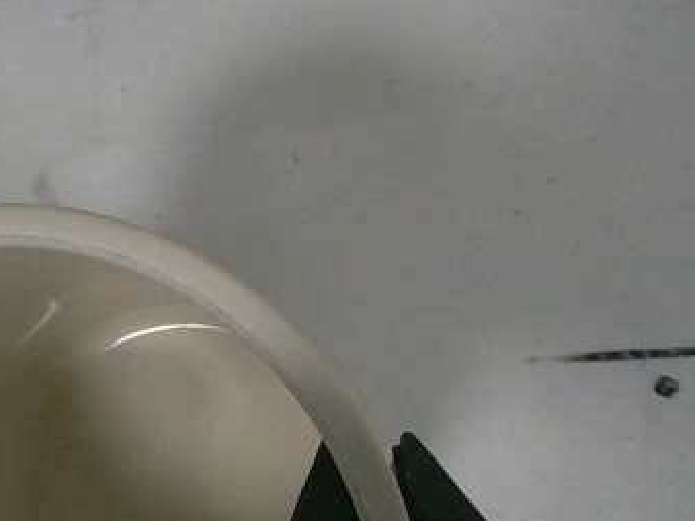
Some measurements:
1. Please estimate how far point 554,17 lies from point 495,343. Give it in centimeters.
8.2 cm
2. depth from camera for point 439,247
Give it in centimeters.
20.1 cm
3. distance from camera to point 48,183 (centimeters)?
21.8 cm
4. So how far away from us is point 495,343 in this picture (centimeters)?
19.6 cm
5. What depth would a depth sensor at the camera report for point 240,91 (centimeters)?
21.5 cm
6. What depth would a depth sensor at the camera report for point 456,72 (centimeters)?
20.8 cm
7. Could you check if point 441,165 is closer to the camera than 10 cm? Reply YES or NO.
NO
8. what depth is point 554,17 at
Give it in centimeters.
20.7 cm
